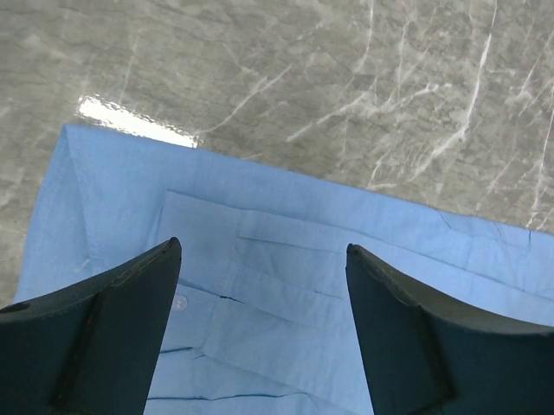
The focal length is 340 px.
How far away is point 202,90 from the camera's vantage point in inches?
9.57

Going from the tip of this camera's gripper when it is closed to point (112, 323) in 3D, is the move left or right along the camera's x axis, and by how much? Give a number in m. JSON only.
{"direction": "left", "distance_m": 0.038}

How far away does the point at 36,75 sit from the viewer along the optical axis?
212 millimetres

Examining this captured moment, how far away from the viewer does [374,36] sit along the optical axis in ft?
0.918

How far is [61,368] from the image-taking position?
6.9cm

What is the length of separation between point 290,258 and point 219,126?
0.381ft

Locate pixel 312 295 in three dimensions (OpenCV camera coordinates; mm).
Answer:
(30, 72, 283)

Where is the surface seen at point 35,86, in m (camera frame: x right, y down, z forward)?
(-0.152, -0.079, 0.212)

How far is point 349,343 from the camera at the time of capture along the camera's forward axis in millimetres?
292

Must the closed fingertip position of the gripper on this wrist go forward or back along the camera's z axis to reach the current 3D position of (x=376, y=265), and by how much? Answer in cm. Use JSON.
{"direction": "back", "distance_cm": 3.6}

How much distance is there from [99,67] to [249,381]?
258mm

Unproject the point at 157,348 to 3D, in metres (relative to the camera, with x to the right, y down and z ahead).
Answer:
(-0.044, 0.051, 0.124)

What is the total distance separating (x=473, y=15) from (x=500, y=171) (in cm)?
15.0

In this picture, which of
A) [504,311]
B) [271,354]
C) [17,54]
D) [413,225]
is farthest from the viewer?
[504,311]

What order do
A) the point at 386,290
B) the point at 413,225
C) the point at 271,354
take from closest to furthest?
1. the point at 386,290
2. the point at 271,354
3. the point at 413,225

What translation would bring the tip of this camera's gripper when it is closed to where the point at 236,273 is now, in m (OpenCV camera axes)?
(-0.024, 0.031, 0.110)

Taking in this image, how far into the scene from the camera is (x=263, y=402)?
10.98 inches

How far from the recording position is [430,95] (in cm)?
30.3

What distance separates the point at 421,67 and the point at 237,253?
0.748ft

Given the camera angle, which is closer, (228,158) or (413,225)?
(228,158)

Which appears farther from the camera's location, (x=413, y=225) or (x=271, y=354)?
(x=413, y=225)

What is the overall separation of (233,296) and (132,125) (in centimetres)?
14.4

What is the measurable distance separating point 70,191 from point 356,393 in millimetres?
282

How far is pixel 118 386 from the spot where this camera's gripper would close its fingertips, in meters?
0.075

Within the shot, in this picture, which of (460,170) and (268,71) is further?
(460,170)

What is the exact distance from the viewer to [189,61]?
0.238 m

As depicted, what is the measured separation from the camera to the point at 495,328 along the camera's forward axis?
0.061 meters
